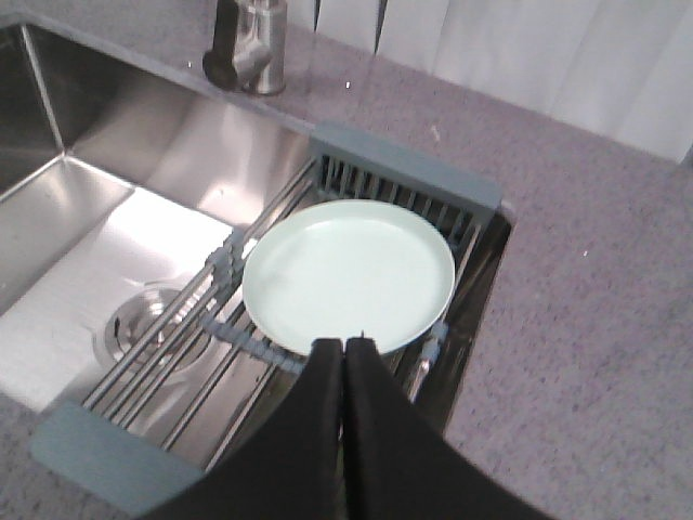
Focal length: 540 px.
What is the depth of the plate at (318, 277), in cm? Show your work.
True span: about 17.4 cm
Edges: (242, 280), (453, 274)
Span in the image = sqrt((453 - 242)^2 + (280 - 274)^2) = 211 px
Depth = focal length * true span / span in the image = 540 * 17.4 / 211 = 44.5 cm
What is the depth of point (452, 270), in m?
0.445
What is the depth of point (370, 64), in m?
0.636
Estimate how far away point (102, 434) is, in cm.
29.3
